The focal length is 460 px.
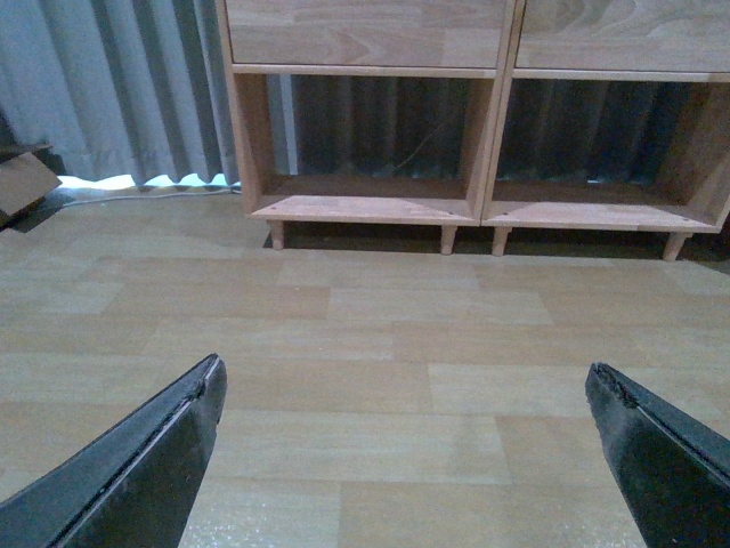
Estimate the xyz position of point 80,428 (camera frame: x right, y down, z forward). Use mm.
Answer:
(-461, 240, 732)

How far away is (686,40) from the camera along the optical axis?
91.3cm

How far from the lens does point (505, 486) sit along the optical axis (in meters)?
0.654

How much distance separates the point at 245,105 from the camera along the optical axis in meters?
1.075

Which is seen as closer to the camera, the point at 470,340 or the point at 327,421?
the point at 327,421

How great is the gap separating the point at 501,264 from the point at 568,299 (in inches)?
7.73

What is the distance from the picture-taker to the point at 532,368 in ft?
2.852

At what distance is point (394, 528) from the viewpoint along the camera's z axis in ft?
1.976

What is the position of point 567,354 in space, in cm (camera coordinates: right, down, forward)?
(40.2, 14.6, 89.8)

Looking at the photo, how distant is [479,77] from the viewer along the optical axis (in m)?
0.968

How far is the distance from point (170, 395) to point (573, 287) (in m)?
1.146

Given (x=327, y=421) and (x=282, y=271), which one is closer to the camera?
(x=327, y=421)

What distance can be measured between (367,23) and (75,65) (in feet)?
3.127

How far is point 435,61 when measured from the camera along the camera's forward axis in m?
0.948

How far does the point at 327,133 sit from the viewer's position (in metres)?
1.359

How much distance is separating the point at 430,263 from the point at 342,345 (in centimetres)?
38.1

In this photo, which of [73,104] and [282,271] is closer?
[282,271]

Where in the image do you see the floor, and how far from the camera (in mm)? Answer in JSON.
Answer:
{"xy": [365, 309], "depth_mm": 1019}
